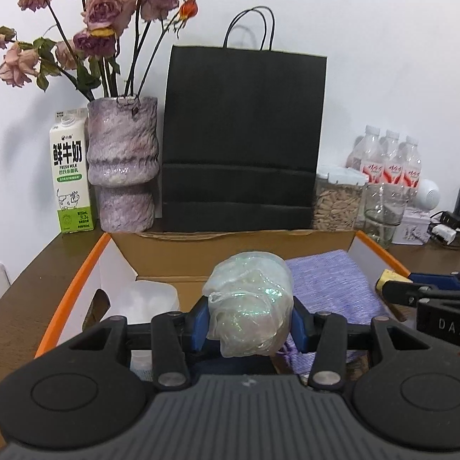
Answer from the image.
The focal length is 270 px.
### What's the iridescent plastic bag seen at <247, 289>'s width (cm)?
4.2 cm

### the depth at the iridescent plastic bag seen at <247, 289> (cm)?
13.0 cm

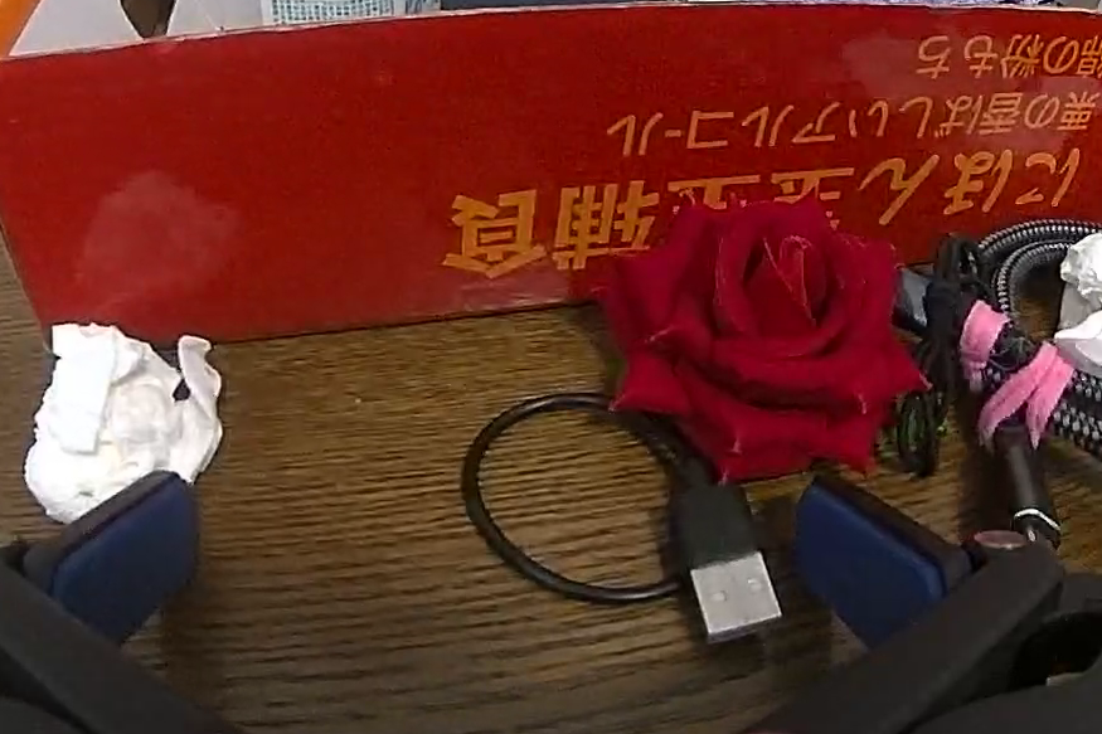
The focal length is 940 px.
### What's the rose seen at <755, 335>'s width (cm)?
4.9 cm

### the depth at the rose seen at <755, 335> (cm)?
15.6 cm

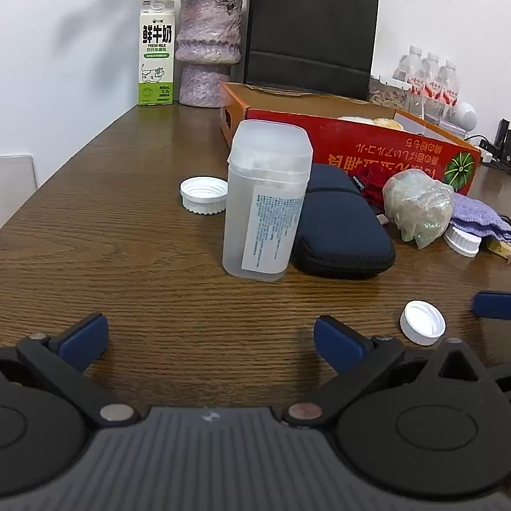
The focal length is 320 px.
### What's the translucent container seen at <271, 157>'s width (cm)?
3.9 cm

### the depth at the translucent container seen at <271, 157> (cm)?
15.4 cm

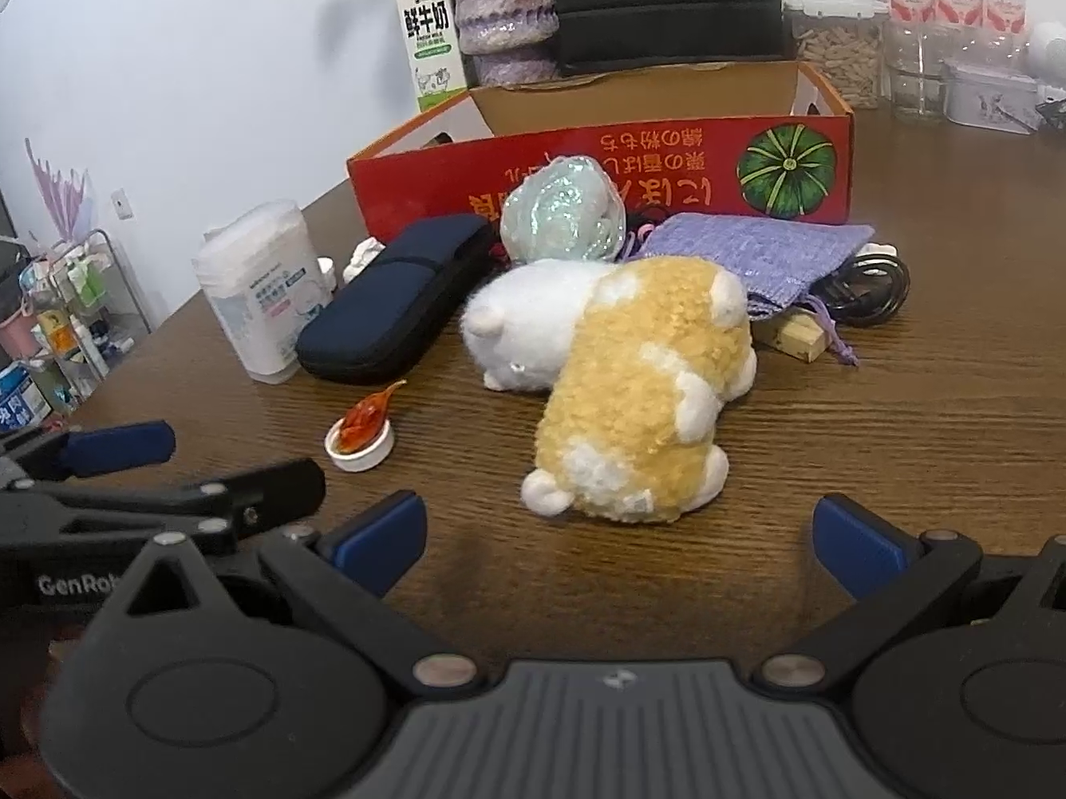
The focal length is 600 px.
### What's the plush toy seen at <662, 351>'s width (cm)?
5.2 cm

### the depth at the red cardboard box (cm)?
31.7 cm

